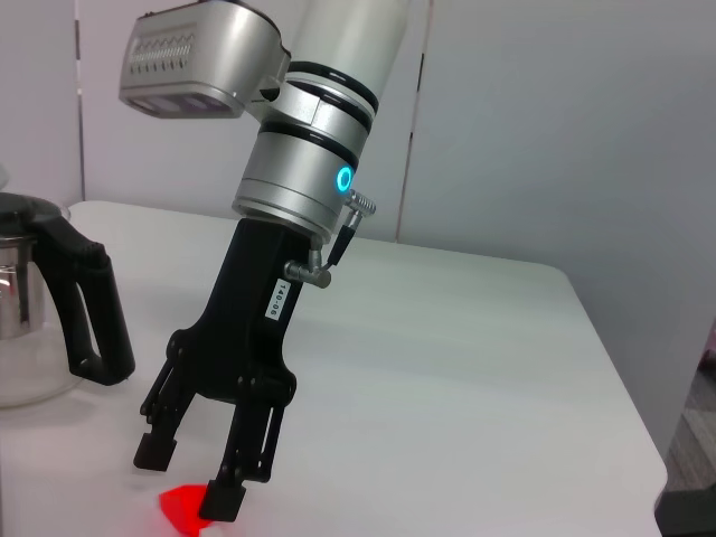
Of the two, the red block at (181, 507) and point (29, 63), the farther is point (29, 63).
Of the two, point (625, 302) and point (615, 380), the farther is point (625, 302).
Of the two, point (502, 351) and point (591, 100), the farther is point (591, 100).
